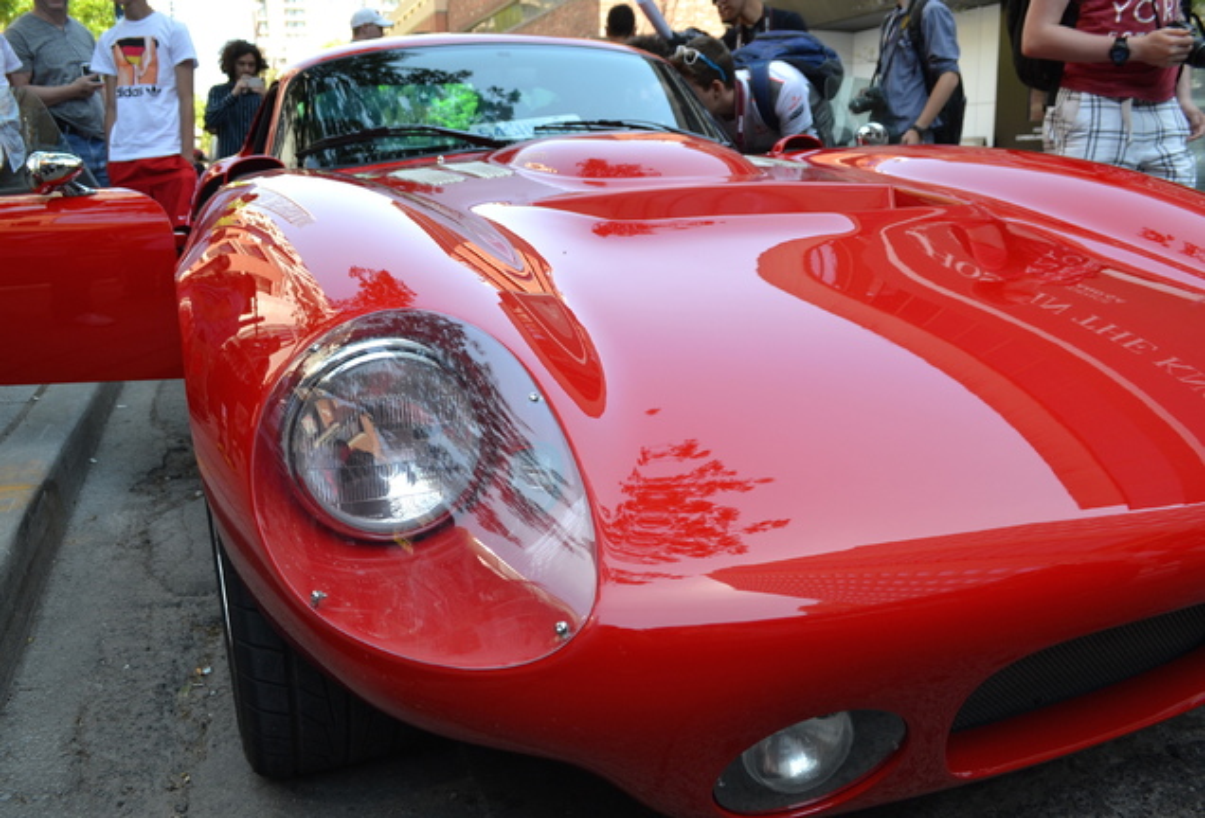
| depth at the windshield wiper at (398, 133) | 4.7 metres |
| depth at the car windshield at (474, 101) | 4.8 metres |
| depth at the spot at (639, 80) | 5.1 metres |
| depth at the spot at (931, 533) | 3.0 metres |
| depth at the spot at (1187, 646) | 3.4 metres |
